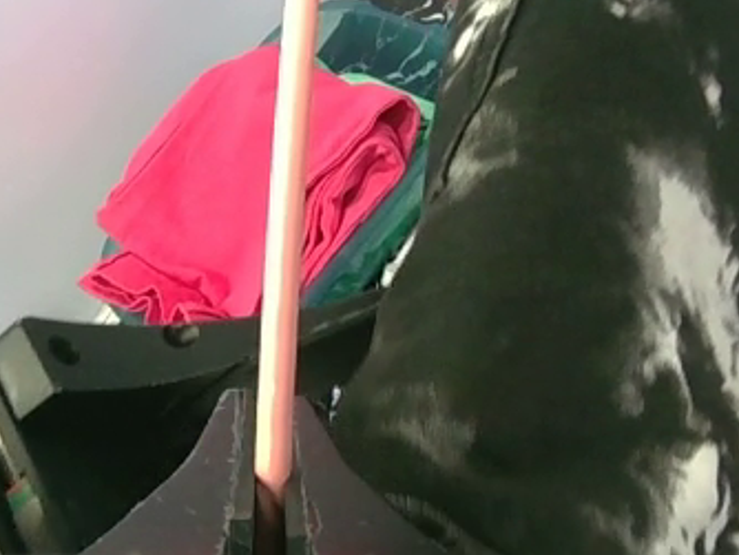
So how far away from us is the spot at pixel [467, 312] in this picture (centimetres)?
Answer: 18.6 centimetres
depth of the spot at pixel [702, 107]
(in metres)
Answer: 0.221 metres
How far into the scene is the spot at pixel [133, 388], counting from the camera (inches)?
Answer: 7.4 inches
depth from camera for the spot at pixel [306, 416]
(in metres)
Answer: 0.126 metres
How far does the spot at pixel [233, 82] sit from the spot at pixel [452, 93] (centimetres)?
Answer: 59.5 centimetres
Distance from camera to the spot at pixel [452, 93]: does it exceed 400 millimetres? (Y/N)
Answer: N
